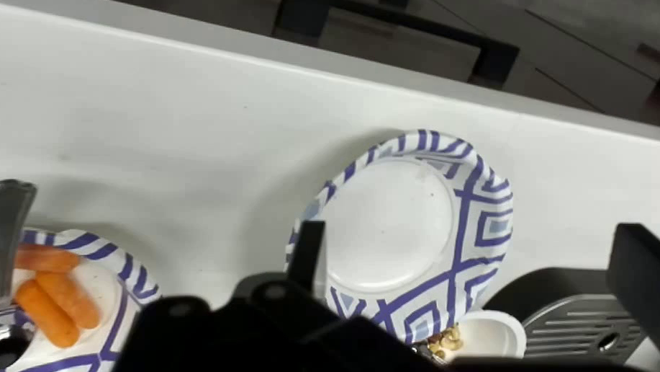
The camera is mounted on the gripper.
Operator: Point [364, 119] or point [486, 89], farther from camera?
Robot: point [486, 89]
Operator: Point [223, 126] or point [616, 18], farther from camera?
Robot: point [616, 18]
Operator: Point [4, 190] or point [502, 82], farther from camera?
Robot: point [502, 82]
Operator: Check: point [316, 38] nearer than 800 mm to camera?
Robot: yes
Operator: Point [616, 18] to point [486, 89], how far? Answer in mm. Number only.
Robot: 1334
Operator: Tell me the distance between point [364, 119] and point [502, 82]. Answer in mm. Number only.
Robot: 205
